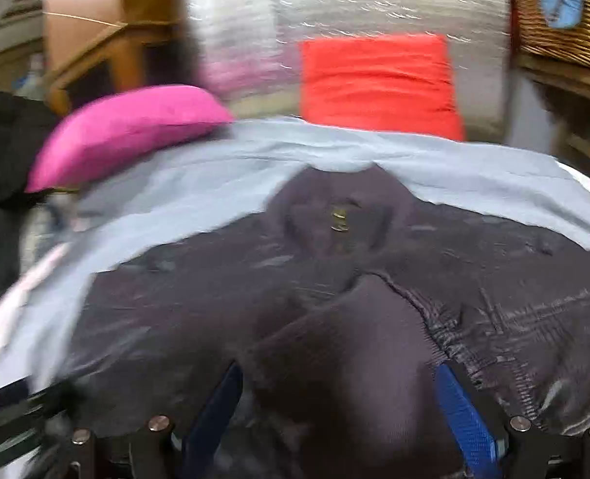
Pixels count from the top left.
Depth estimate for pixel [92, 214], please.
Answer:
0.524 meters or so.
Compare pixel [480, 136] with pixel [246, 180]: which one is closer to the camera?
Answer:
Pixel [246, 180] is the nearer one.
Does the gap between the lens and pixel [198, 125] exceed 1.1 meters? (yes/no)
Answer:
No.
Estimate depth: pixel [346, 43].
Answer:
About 0.697 meters.
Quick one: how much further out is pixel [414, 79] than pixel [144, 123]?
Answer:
By about 0.192 meters.
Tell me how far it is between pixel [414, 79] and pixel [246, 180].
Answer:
It's about 0.510 meters.
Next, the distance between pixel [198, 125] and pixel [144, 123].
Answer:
Estimated: 0.097 meters.
